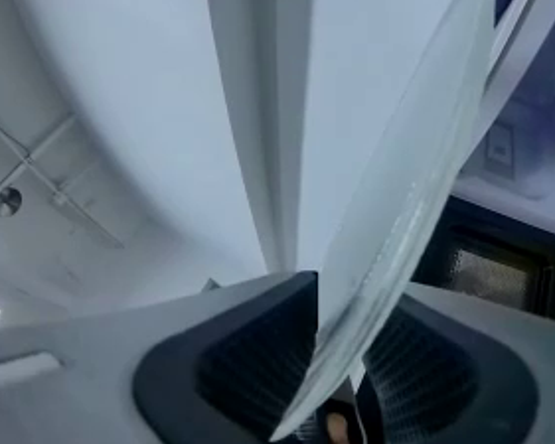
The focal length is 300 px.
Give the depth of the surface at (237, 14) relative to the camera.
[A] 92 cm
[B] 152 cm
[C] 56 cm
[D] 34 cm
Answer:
C
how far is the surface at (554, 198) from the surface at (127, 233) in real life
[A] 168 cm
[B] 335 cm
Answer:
B
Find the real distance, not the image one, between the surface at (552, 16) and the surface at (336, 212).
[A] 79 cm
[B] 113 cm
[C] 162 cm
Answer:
B
